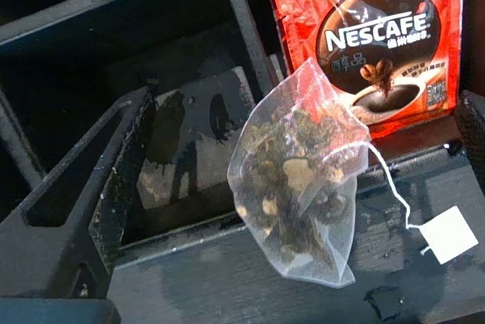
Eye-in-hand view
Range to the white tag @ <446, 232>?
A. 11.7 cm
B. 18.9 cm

B

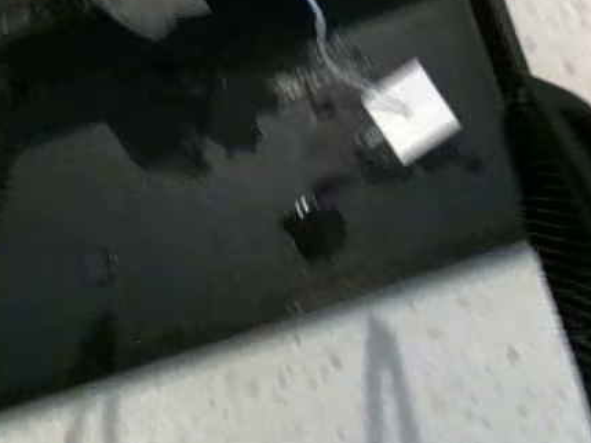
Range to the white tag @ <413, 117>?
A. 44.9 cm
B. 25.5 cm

B

